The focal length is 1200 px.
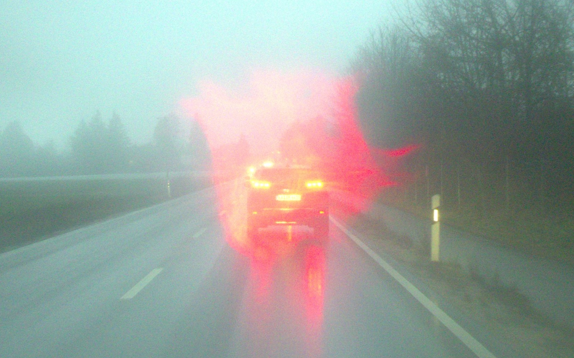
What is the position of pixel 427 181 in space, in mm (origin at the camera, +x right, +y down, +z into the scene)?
(2258, 44, 19207)

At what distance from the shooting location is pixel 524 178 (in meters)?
42.6

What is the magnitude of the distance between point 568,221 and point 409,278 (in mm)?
17000

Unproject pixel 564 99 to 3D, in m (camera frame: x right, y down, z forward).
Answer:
(8.98, -2.56, 38.74)

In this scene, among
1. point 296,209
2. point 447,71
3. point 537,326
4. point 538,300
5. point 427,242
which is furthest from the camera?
point 447,71

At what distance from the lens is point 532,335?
38.1 feet

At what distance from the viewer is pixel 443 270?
18.9 m

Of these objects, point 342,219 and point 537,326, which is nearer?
point 537,326

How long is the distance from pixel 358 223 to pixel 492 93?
23.7m

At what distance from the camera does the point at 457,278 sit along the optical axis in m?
16.7

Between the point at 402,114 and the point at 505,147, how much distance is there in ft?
35.7

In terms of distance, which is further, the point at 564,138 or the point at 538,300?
the point at 564,138

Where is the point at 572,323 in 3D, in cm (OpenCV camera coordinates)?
(293, 147, 1230)

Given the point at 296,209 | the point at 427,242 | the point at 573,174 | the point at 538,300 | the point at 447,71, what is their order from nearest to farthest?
the point at 538,300 → the point at 427,242 → the point at 296,209 → the point at 573,174 → the point at 447,71

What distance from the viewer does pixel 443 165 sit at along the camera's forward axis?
63.2 feet

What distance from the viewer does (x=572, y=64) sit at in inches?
1566

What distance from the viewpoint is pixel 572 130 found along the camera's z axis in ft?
125

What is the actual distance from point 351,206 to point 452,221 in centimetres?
563

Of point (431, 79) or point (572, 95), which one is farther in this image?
point (431, 79)

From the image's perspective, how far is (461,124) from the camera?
166 feet

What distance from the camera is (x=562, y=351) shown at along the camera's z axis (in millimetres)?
10505

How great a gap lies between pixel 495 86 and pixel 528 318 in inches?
1595

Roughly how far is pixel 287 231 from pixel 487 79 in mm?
30116
